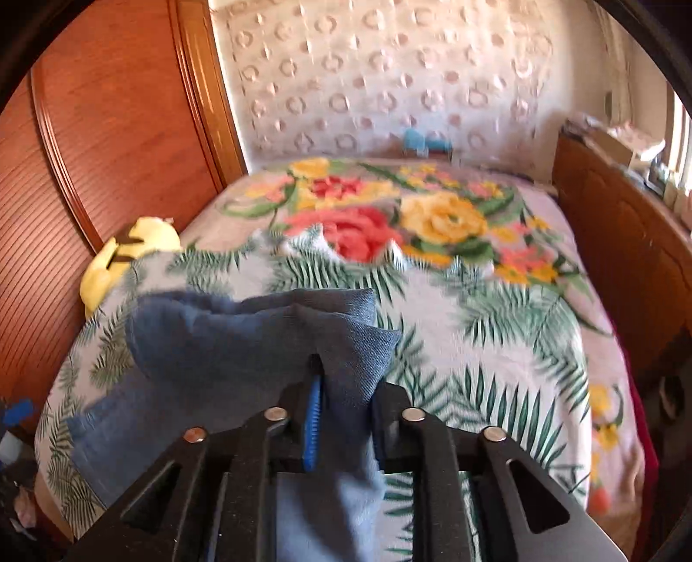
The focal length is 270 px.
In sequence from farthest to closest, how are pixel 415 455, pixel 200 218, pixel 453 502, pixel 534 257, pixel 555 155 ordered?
pixel 555 155 > pixel 200 218 > pixel 534 257 > pixel 415 455 > pixel 453 502

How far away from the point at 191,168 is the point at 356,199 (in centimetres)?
72.5

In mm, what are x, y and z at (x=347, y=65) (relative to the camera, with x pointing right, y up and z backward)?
(13, 1408, -1362)

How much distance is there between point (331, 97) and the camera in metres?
1.547

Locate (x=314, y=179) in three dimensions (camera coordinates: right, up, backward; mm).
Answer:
(-133, 443, -1123)

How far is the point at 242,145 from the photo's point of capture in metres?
1.924

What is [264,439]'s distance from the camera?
6.2cm

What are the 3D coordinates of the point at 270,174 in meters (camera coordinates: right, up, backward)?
(-0.353, 0.508, -1.189)

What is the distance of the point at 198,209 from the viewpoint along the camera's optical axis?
1.056 m

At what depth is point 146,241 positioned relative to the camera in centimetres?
58.8

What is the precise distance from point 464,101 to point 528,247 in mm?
1238

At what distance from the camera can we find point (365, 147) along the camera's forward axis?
1.776 metres

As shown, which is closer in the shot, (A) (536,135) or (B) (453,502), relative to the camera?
(B) (453,502)

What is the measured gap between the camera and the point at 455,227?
817mm

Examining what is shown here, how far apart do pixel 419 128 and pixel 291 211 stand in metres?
1.218

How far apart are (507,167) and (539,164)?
257 millimetres

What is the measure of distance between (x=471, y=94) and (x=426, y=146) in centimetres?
49.6

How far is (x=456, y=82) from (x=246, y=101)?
4.853 feet

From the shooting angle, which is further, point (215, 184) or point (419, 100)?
point (419, 100)

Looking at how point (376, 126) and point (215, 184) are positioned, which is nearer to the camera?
point (215, 184)

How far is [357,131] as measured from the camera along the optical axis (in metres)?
1.698

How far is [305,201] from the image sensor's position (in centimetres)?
100.6

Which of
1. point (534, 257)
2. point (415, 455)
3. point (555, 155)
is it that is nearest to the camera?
point (415, 455)
